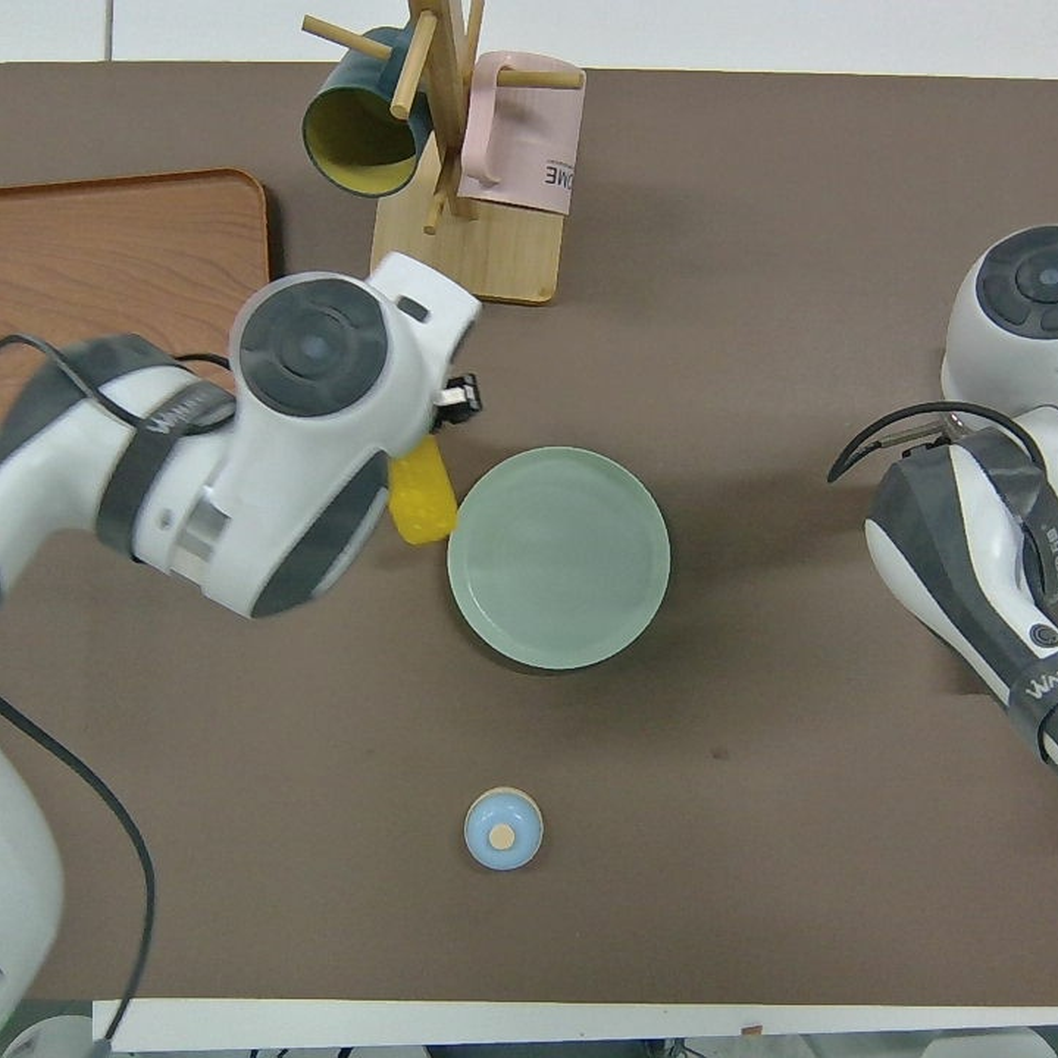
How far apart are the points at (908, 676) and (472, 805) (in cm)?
37.9
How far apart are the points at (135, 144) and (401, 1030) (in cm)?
78.3
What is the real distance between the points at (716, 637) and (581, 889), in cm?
23.6
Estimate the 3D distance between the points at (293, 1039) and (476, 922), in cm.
17.5
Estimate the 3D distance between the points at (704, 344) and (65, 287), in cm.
55.2
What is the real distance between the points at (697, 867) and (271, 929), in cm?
35.2
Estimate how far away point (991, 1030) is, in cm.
89.7
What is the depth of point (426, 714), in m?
0.84
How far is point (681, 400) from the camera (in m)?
0.86
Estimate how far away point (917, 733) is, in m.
0.84
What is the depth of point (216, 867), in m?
0.82
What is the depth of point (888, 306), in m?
0.88
